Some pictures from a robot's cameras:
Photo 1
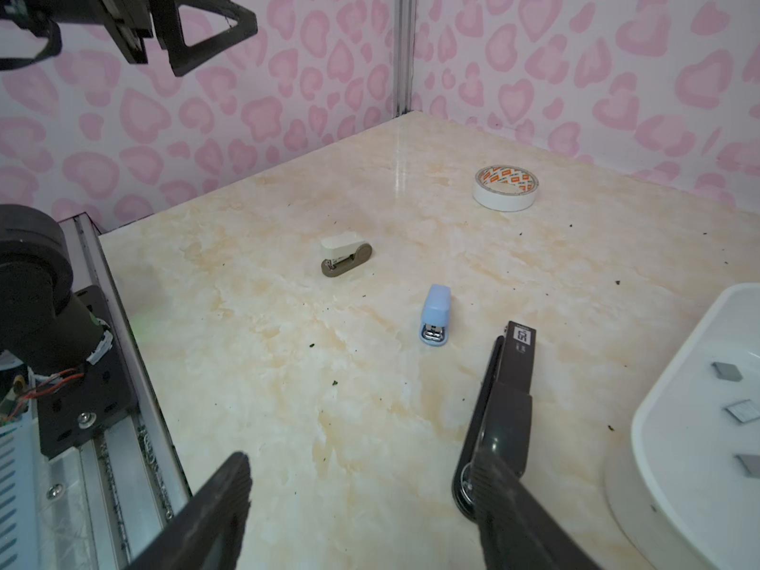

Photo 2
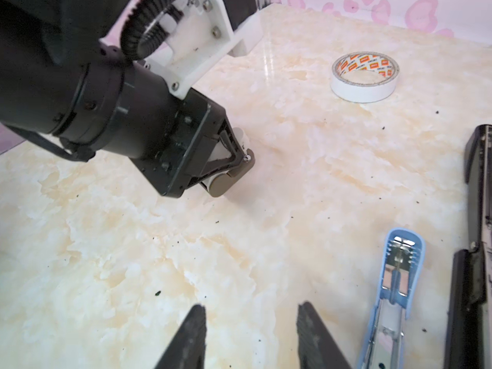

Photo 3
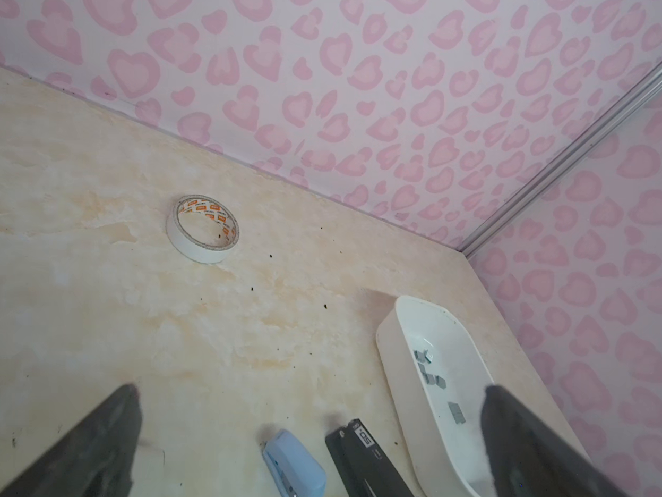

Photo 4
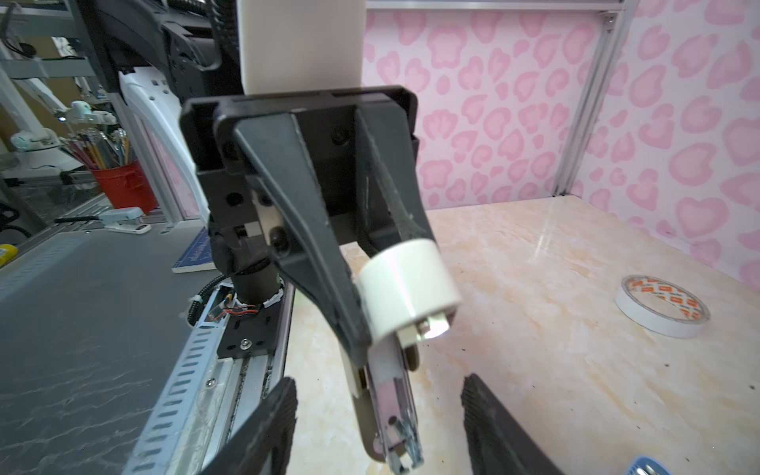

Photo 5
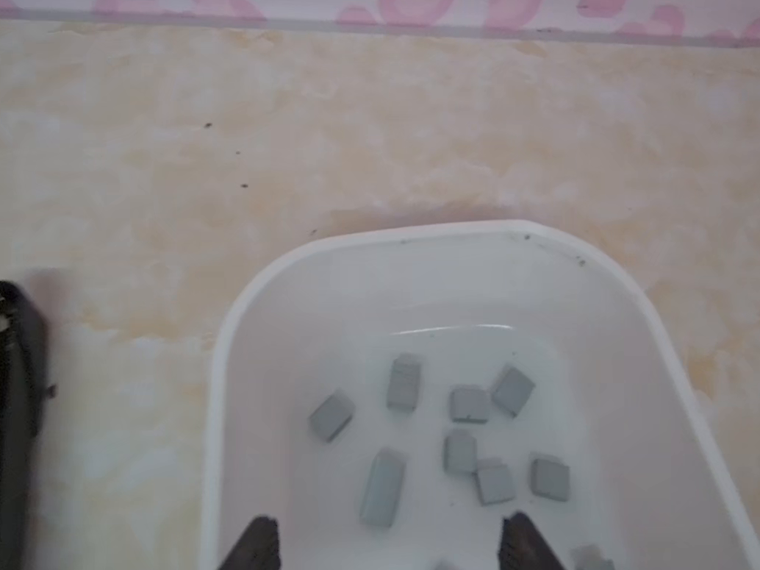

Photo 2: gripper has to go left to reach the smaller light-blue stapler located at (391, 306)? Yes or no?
No.

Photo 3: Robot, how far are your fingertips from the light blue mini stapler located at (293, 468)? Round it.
roughly 27 centimetres

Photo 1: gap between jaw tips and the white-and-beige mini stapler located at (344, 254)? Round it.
The fingertips are 30 centimetres from the white-and-beige mini stapler located at (344, 254).

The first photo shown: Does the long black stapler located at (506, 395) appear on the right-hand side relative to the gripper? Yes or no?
Yes.

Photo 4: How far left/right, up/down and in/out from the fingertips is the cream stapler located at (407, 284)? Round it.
1 centimetre right, 5 centimetres up and 1 centimetre back to get there.

